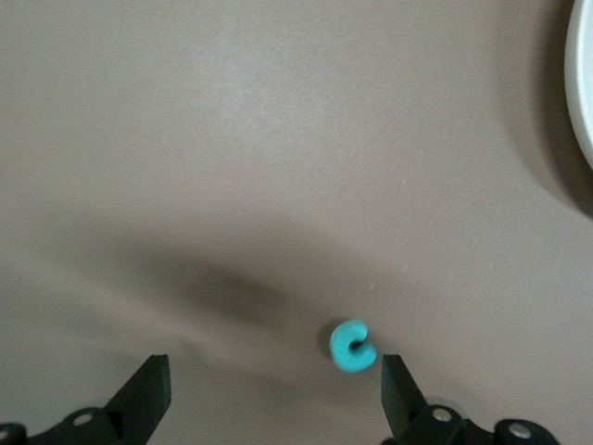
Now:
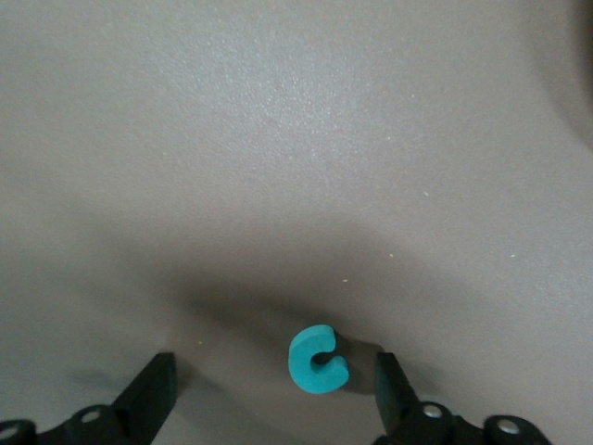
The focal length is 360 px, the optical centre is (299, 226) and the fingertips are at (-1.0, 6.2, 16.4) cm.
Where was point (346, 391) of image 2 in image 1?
[372, 369]
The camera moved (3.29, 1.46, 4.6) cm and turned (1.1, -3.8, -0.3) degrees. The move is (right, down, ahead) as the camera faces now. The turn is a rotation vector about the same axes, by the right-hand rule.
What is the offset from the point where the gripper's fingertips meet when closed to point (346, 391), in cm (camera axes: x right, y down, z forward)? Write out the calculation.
Match in image 1: (372, 369)
Lens distortion: small
Corrected for the turn = (372, 369) rotated by (-1.1, 3.8, 0.3) degrees = (397, 380)
Parallax in x = 397 - 346 = 51 px
Pixels from centre = 397 - 299 = 98 px
Depth = (focal length * move right - pixels from centre * move ahead) / parallax = (360 * 3.29 - 98 * 4.6) / 51 = (1184.4 - 450.8) / 51 = 733.6 / 51 = 14.4 cm
Right of the camera = (x - centre x) * depth / focal length = (346 - 299) * 14.4 / 360 = 1.9 cm
Down from the camera = (y - centre y) * depth / focal length = (391 - 226) * 14.4 / 360 = 6.6 cm
From the fingertips = (right, down, depth) - fingertips = (1.9, 6.6, 14.4) - (-1.0, 6.2, 16.4) = (2.9, 0.4, -2.0) cm
Would closing now pinch that exact spot? maybe
